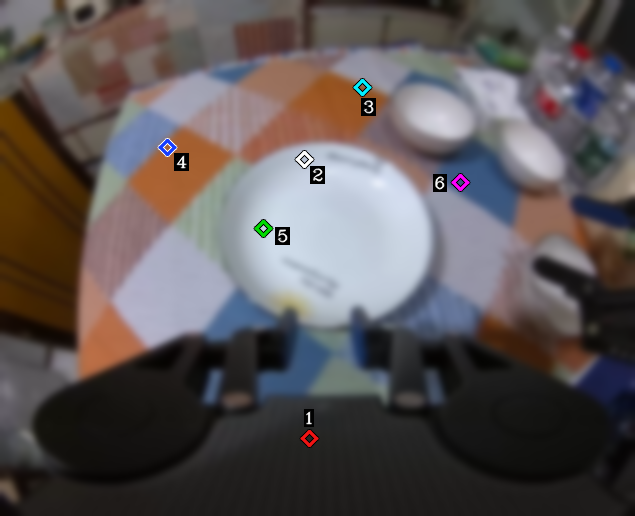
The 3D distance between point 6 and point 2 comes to 211 mm.
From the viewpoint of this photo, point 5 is 292 mm away.
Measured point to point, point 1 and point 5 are 255 mm apart.
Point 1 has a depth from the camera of 49 mm.
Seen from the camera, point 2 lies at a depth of 318 mm.
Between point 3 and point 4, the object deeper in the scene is point 3.
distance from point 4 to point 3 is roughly 329 mm
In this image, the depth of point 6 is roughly 362 mm.
